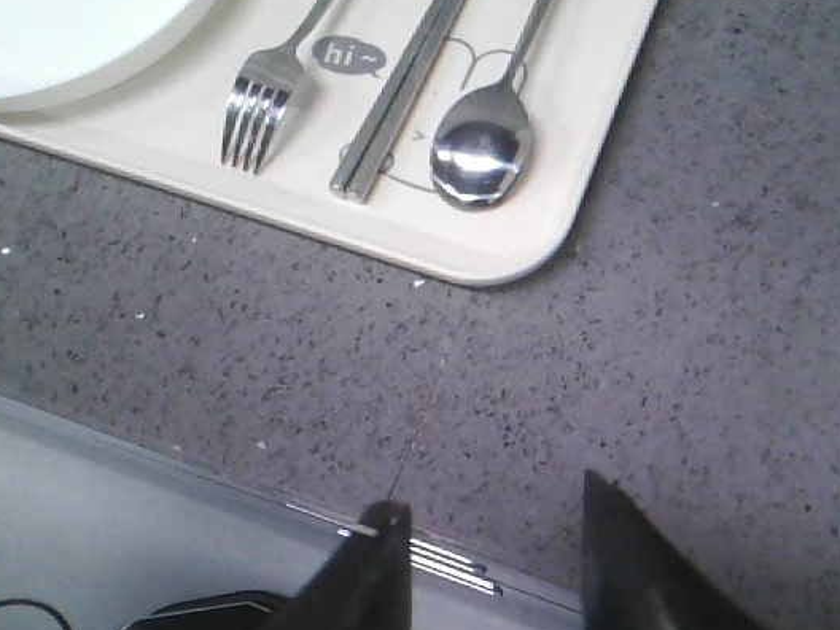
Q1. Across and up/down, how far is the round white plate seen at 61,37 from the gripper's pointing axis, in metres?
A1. Move 0.182 metres left and 0.074 metres up.

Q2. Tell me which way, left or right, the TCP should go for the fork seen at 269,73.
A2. Left, no doubt.

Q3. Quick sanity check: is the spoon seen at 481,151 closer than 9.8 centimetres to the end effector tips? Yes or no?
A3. no

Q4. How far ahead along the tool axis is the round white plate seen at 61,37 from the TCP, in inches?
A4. 10.0 inches along the approach axis.

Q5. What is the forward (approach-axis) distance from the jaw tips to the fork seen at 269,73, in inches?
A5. The fork seen at 269,73: 8.7 inches.

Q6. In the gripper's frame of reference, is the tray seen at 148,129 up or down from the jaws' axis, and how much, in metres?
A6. Move 0.039 metres up.

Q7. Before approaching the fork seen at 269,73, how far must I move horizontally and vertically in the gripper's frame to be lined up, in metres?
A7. It's 0.087 metres left and 0.061 metres up.

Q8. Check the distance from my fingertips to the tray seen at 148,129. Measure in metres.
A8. Around 0.268 metres, I'd say.

